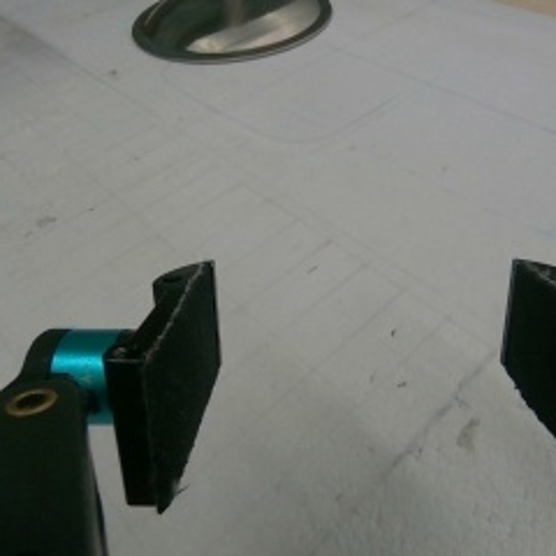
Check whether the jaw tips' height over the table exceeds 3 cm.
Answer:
yes
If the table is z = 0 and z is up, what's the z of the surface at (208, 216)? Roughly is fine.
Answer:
Relative to the table, the height of the surface at (208, 216) is 0 cm.
